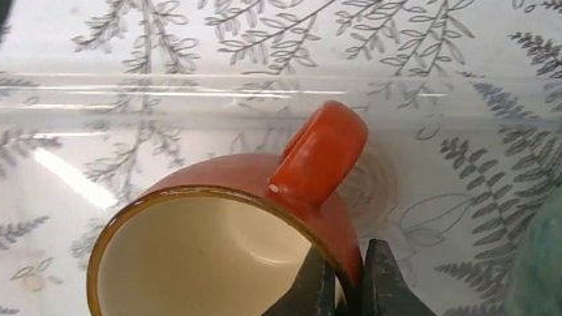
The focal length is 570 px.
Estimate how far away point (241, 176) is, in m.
0.125
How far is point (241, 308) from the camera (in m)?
0.165
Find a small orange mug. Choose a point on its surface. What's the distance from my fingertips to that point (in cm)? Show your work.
Where the fingertips would meet: at (350, 251), depth ≈ 14.9 cm
Small orange mug: at (200, 252), depth ≈ 16.0 cm
Ahead = object depth - fingertip depth = 16.0 - 14.9 = 1.1 cm
Right of the fingertips ≈ -4.3 cm
Down from the fingertips ≈ 0.2 cm
Total distance = sqrt(ahead^2 + right^2 + down^2) = sqrt(1.1^2 + (-4.3)^2 + 0.2^2) = 4.4 cm
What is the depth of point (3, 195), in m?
0.191
